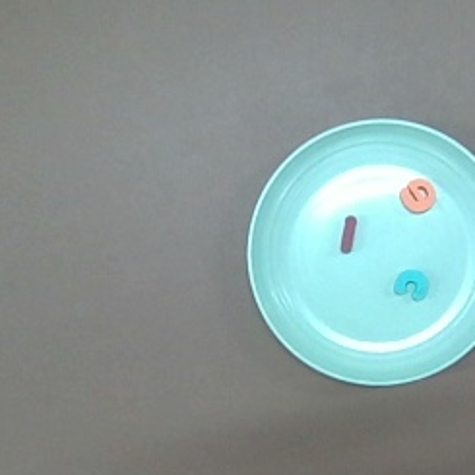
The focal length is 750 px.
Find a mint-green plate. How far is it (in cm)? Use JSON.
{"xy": [353, 315], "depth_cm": 58.2}
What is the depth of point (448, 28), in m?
0.560
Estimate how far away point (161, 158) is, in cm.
57.8
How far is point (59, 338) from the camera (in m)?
0.597
